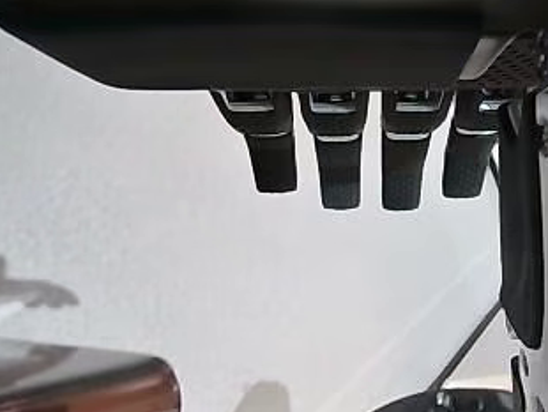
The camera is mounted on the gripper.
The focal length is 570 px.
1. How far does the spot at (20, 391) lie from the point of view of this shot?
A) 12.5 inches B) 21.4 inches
A
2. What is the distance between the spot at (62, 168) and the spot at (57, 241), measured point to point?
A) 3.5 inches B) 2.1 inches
A
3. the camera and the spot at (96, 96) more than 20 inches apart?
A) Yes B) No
A
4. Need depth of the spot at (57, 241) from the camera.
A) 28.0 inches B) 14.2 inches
A
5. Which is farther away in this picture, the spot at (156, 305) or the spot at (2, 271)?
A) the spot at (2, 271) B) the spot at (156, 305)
B
